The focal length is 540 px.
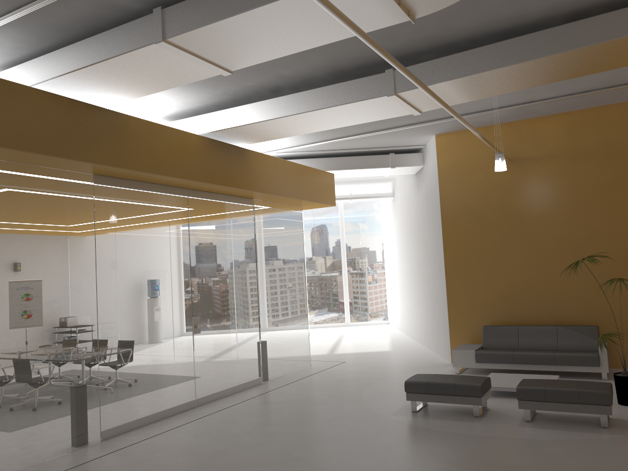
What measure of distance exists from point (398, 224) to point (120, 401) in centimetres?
1027

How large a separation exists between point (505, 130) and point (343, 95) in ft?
14.9

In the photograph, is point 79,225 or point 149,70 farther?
point 79,225

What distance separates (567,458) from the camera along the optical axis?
5187 mm

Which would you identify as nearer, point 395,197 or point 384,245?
point 395,197

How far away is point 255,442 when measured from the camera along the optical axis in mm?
6226

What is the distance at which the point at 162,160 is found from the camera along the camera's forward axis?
23.7 ft

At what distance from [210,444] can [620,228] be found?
748 centimetres

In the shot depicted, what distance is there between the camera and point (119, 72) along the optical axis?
18.7 feet

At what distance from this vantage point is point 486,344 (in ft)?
32.0

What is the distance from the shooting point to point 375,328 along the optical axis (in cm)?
1751

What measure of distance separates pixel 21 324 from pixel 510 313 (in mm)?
7978

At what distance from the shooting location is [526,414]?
6.44 meters

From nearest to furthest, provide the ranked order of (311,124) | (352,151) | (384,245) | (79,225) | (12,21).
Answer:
(12,21) → (79,225) → (311,124) → (352,151) → (384,245)

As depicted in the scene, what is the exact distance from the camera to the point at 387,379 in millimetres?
9315

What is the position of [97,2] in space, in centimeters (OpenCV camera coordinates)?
(-200, -216, 504)

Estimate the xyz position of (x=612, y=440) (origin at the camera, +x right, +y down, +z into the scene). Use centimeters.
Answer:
(309, 212, 564)

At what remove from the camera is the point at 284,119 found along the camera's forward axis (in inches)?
295

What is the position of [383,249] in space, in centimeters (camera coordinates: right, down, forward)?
(240, 48, 1878)

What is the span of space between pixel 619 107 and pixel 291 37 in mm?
6858

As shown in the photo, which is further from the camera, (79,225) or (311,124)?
(311,124)

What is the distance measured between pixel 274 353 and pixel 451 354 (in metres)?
3.43

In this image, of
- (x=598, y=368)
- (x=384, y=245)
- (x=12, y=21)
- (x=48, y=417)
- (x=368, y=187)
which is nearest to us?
(x=12, y=21)
